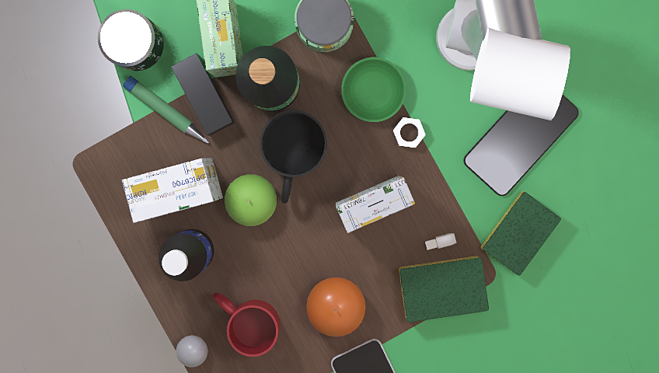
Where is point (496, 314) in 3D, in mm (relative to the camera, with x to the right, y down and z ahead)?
(229, 175, 2028)

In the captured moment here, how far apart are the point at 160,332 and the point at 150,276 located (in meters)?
0.738

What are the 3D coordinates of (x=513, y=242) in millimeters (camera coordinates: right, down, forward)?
(247, 75, 1995)

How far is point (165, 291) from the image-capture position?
6.653 ft

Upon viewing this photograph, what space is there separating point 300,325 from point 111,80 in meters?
0.885

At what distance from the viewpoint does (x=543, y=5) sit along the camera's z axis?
2.020 meters

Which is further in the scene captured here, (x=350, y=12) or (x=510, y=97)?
(x=350, y=12)

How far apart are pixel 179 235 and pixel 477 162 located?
42.3 centimetres

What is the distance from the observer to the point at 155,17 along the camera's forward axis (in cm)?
202.1

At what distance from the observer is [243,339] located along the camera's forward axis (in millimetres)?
2025

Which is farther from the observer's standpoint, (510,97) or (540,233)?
(540,233)

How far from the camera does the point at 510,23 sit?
1.301m

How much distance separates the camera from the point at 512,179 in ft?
6.615

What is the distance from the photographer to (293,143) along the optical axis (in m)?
2.020

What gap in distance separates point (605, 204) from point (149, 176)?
0.627m

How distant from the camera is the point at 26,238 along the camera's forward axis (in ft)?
9.001
